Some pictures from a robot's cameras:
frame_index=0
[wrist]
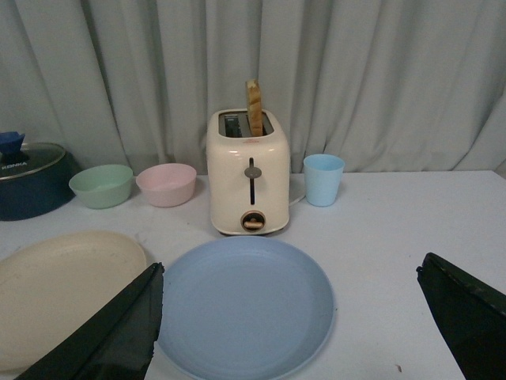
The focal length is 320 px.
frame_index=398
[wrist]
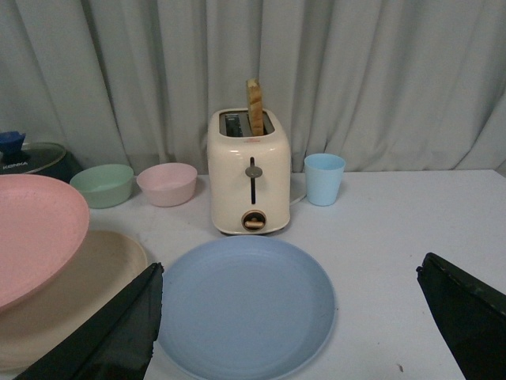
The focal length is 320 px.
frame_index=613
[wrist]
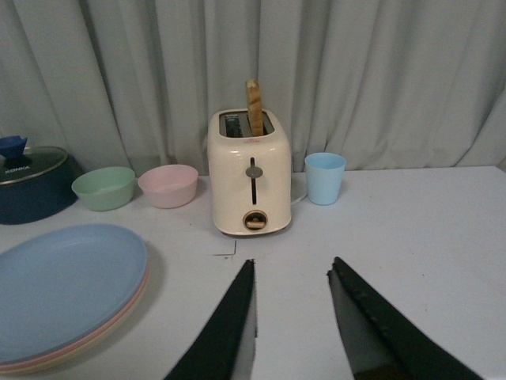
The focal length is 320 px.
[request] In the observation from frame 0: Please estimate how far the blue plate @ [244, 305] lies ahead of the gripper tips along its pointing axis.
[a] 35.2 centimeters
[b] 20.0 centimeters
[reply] b
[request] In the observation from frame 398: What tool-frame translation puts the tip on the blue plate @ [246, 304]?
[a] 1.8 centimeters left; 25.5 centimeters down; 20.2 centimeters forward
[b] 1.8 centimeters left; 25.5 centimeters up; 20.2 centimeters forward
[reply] a
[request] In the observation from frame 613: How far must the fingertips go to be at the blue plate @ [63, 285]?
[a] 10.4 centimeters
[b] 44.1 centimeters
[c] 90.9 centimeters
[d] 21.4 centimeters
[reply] b
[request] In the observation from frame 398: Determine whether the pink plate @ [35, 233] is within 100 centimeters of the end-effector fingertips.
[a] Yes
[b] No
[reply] a
